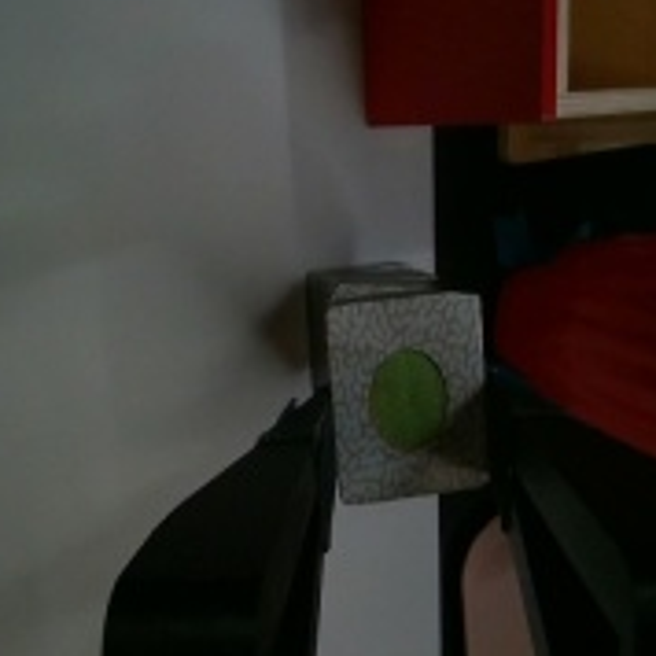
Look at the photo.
### What's the camera's distance to the spot at pixel (x=60, y=197) in millimetres? A rough figure will do. Just the number.
221

### Find the distance between the spot at pixel (x=149, y=152) and the spot at pixel (x=60, y=197). [millimetres] A rough figure will do. Just the number.
35

### How far is the spot at pixel (x=145, y=410) from where the picture was taken in millimetres? A rough figure will do. Just the number.
249

### The spot at pixel (x=219, y=613) nearer to the lens than the spot at pixel (x=503, y=300)?
yes

